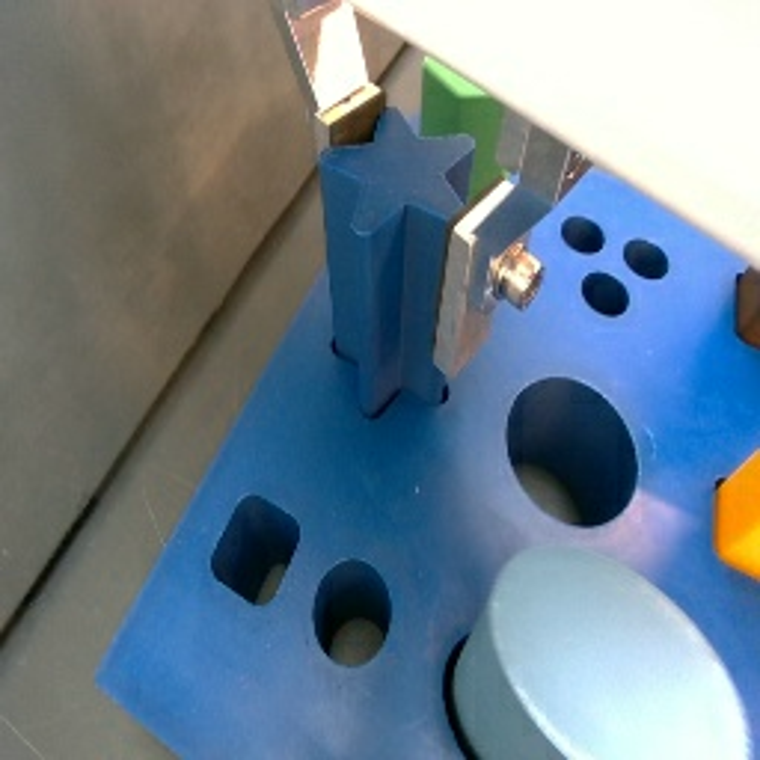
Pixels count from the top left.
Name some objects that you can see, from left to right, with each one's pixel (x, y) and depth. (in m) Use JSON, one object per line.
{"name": "blue board with holes", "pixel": [322, 580], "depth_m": 0.144}
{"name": "green block", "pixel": [449, 102], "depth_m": 0.172}
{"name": "light blue cylinder", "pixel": [571, 654], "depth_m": 0.087}
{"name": "orange block", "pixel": [737, 500], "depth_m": 0.140}

